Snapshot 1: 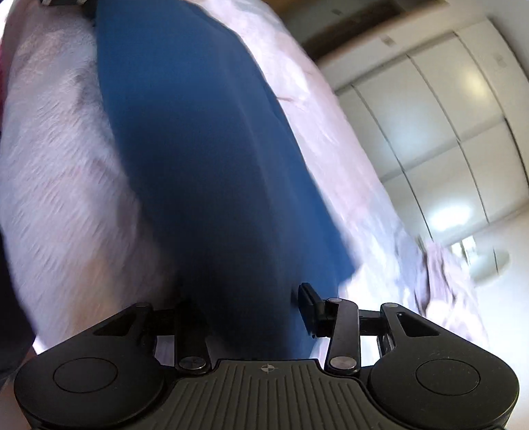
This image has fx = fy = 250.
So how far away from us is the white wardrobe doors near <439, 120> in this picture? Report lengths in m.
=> 1.69
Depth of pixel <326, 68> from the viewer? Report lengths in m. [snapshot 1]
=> 1.98
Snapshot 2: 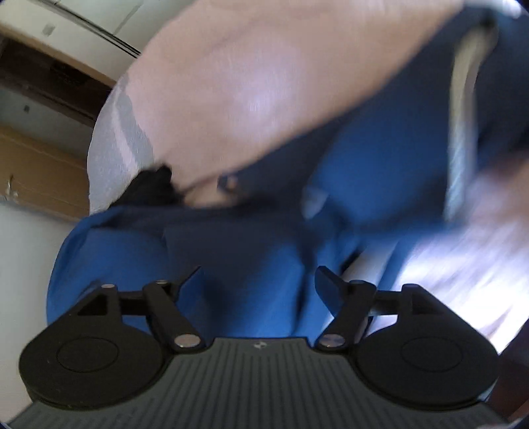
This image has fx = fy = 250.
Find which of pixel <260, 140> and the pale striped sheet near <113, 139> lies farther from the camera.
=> pale striped sheet near <113, 139>
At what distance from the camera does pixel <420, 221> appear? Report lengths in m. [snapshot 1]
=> 2.00
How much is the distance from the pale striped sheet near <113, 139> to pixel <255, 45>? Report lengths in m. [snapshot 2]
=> 0.49
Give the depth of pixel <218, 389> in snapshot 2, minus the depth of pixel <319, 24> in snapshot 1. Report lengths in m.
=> -2.59
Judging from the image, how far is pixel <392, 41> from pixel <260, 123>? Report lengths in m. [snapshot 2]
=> 0.22
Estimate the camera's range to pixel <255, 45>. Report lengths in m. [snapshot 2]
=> 0.39
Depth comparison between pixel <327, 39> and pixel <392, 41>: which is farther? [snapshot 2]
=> pixel <327, 39>
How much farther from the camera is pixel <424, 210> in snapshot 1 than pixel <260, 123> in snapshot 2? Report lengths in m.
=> 1.64
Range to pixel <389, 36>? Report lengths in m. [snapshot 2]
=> 0.24
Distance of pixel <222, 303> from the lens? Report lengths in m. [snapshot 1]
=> 0.11
